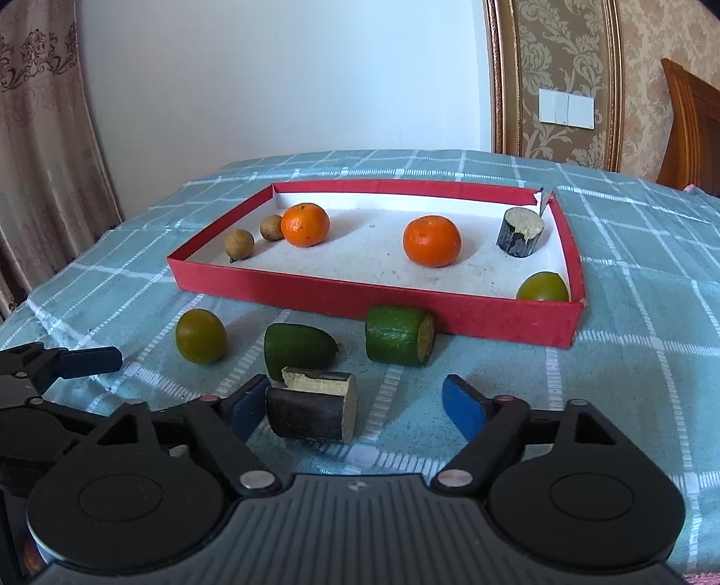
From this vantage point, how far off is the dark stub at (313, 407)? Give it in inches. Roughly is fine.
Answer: 5 inches
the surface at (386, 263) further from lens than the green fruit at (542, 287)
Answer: Yes
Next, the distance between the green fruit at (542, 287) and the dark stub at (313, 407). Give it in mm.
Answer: 147 millimetres
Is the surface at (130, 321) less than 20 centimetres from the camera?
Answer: No
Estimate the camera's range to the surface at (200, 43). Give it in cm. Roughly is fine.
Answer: 67 centimetres
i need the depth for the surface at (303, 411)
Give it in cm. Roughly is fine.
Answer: 14 centimetres
